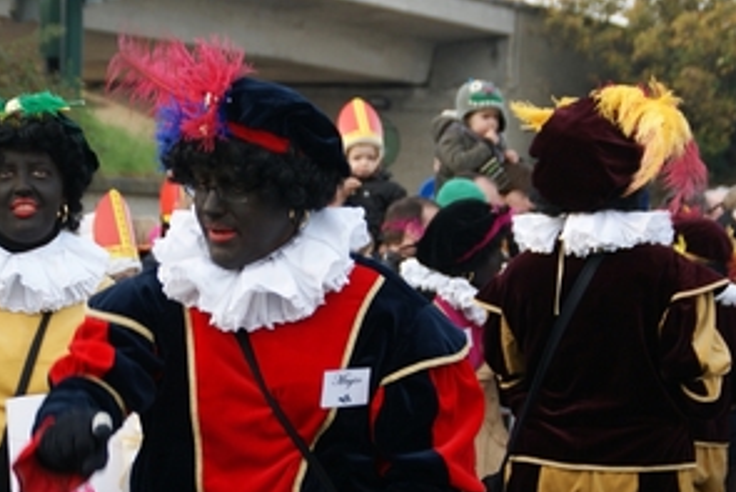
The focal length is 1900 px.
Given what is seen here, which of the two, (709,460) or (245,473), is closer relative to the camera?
(245,473)

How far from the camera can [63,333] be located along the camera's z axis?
15.3 ft

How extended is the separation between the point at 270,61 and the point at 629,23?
24.8 ft

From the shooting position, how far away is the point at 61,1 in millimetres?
24109

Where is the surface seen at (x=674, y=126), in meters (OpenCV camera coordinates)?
(0.88, -0.34, 5.60)

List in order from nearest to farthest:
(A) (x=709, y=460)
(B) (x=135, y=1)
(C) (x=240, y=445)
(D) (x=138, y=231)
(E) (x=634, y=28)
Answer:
(C) (x=240, y=445) → (A) (x=709, y=460) → (D) (x=138, y=231) → (B) (x=135, y=1) → (E) (x=634, y=28)

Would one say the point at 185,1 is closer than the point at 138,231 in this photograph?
No

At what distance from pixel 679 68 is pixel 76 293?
33.0 metres

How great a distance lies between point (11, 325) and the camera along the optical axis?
4.62 meters

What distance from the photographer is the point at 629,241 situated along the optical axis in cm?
547

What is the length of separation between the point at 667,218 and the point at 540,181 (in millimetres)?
387

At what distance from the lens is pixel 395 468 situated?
12.1ft

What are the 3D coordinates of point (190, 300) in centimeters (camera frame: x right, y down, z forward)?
(-35, 11, 370)

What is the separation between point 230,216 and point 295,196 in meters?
0.14

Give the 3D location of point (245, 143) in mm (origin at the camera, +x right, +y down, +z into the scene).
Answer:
(-241, -201, 3744)

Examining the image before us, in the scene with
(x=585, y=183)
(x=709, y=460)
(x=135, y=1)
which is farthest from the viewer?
(x=135, y=1)

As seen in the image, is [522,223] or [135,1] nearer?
[522,223]

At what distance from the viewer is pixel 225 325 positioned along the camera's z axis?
143 inches

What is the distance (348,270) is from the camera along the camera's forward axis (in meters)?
3.73

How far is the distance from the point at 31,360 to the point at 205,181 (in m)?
1.04

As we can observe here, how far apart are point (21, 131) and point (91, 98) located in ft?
62.5

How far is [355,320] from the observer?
368 cm

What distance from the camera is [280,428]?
3.60 metres
